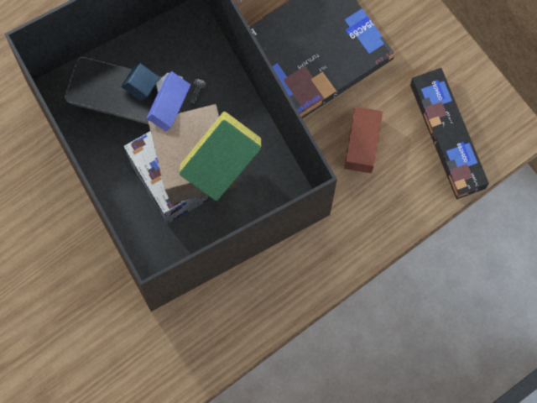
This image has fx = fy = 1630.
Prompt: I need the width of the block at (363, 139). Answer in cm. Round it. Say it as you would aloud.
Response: four centimetres

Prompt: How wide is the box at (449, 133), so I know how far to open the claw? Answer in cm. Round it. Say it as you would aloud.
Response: five centimetres

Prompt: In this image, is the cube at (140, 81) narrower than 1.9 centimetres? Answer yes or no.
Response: no

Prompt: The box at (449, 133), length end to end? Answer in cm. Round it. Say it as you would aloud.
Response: nineteen centimetres

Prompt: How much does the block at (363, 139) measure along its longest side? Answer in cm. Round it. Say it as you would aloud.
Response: nine centimetres

